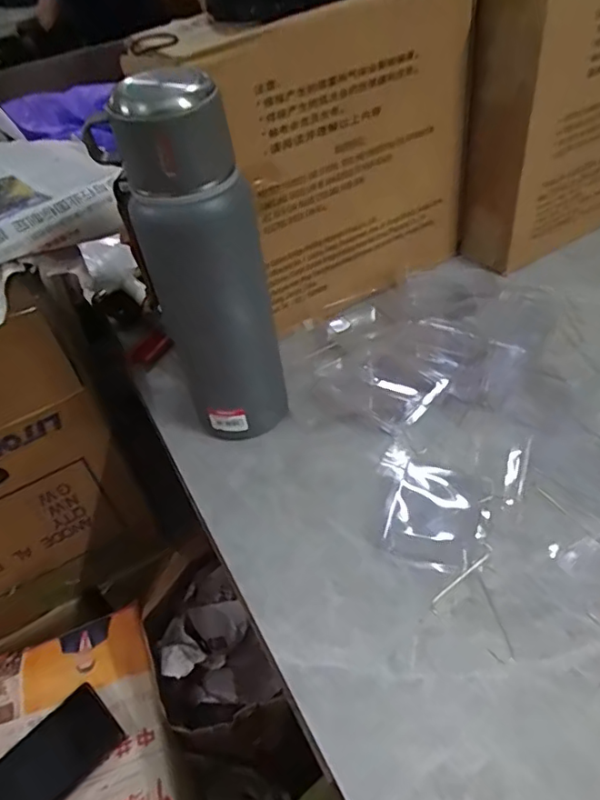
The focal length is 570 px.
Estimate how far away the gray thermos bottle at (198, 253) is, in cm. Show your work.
Opposite edges: (134, 76), (278, 423)
Actual span ≈ 28.0 cm
Span in the image = √((278 − 134)² + (423 − 76)²) = 376 px
Depth = focal length × actual span / span in the image = 570 × 28.0 / 376 = 42.4 cm
